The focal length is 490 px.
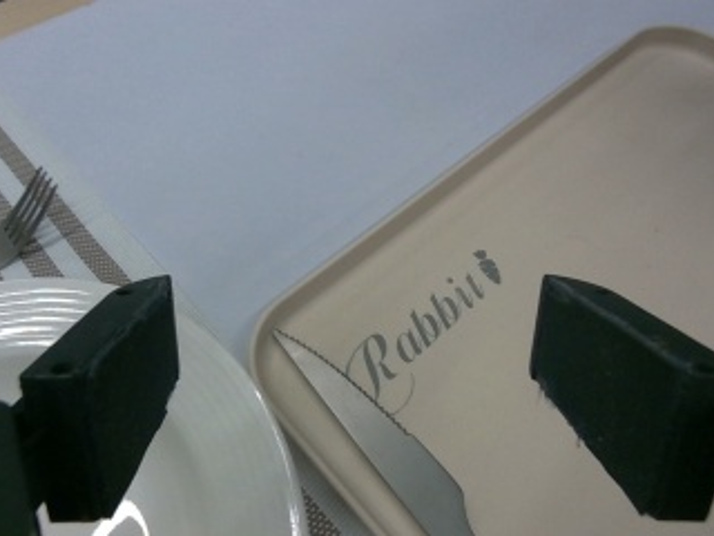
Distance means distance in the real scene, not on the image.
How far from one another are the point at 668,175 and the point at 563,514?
204 millimetres

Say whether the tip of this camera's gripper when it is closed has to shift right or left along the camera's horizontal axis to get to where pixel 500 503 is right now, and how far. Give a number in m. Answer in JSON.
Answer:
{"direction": "right", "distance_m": 0.053}

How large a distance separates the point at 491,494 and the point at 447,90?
0.248 metres

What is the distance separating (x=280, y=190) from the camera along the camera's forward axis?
0.268 meters

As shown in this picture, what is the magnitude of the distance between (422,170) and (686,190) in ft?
0.475

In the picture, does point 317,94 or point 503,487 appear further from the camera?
point 317,94

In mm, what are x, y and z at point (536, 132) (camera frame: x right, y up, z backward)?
(109, 82, -305)

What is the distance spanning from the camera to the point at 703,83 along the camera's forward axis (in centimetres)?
33.6

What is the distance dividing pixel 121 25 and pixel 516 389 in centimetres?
36.6

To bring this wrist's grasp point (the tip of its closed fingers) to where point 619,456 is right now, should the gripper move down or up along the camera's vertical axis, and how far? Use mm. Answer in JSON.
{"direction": "down", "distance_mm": 21}

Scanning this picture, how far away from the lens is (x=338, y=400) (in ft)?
0.657

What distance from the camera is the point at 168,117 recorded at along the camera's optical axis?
296 mm

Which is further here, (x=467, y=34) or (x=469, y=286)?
(x=467, y=34)

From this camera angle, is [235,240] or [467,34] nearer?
[235,240]

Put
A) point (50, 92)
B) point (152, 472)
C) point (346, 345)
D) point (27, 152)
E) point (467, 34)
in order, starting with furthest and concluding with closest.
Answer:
point (467, 34) > point (50, 92) > point (27, 152) > point (346, 345) > point (152, 472)

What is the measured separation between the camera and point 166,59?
1.080ft

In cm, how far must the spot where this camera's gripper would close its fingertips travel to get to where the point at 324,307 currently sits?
11.4

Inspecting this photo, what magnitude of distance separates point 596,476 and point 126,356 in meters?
0.189

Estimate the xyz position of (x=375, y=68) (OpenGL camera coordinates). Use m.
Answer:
(0.013, 0.139, -0.338)

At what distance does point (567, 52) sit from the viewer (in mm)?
360

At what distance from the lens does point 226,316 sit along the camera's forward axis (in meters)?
0.223

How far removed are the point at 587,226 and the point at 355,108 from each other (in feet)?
0.505

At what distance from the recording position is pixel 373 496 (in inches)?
7.15

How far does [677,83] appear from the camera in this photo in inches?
13.22

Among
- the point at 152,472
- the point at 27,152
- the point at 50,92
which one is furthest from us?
the point at 50,92

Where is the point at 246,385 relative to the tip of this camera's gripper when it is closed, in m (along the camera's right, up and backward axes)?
(-0.039, -0.034, -0.054)

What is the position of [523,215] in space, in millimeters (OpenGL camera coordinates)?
(88, 28, -266)
